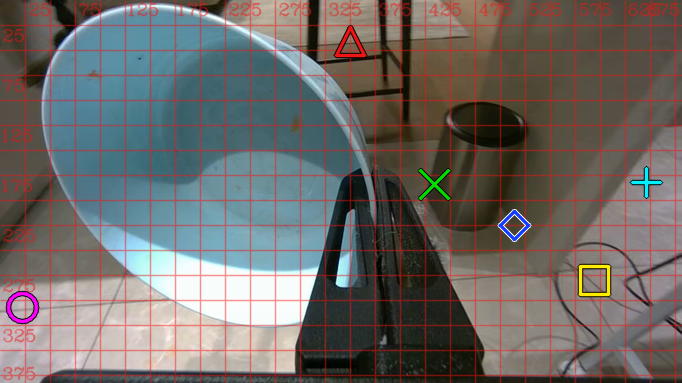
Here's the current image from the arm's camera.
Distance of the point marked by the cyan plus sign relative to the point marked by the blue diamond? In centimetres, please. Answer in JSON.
{"value_cm": 55.7}
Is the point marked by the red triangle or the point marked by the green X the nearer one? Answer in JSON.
{"value": "point marked by the green X"}
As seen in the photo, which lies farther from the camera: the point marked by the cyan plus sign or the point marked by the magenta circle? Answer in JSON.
{"value": "point marked by the cyan plus sign"}
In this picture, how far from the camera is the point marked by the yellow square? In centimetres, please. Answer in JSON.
{"value_cm": 89.2}
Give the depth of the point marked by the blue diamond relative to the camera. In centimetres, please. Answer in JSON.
{"value_cm": 98.8}
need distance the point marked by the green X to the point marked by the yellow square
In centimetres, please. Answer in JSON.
{"value_cm": 48.5}
